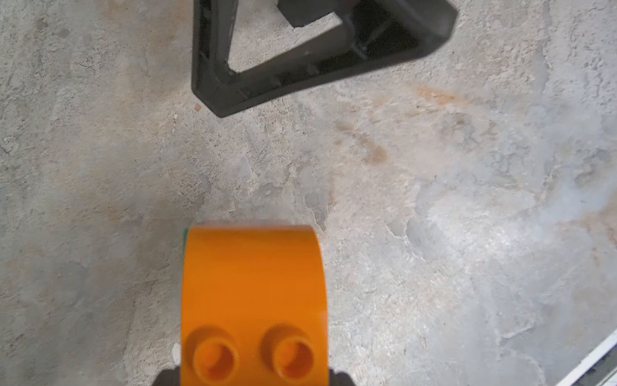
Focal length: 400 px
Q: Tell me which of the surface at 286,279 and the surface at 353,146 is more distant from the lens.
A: surface at 353,146
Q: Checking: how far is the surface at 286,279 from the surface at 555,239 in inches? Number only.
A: 7.1
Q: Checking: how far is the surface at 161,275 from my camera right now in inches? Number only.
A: 7.6
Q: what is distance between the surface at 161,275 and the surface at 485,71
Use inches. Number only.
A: 7.3
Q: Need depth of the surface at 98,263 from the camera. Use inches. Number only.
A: 7.4
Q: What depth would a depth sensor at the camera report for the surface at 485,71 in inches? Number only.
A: 8.2
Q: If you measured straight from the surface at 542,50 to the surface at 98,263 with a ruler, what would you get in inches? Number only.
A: 9.5
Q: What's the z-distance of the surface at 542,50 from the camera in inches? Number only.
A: 8.3
